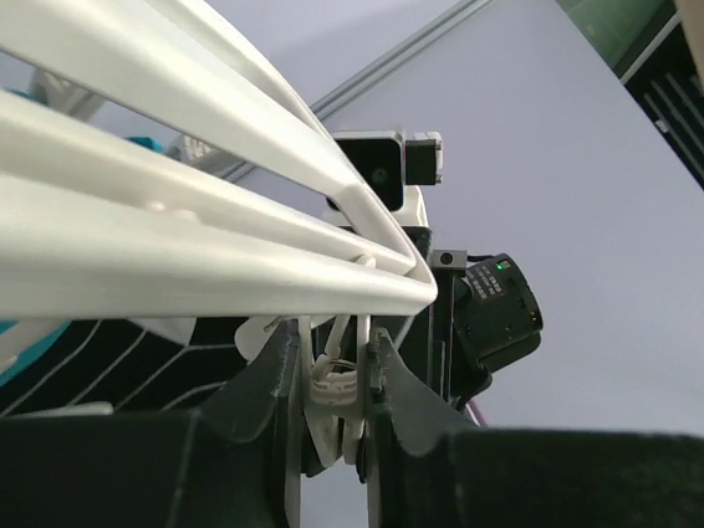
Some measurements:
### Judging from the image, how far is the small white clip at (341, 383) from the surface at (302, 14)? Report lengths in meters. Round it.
0.69 m

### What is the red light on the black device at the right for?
The light is green, not red; its purpose isn't clear.

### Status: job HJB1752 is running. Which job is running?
HJB1752

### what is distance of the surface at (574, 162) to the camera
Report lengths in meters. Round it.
0.84 m

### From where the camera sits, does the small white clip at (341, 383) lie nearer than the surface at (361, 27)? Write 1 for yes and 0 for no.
1

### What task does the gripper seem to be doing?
Handling a white plastic clip

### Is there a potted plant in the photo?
No, there is no potted plant in view.

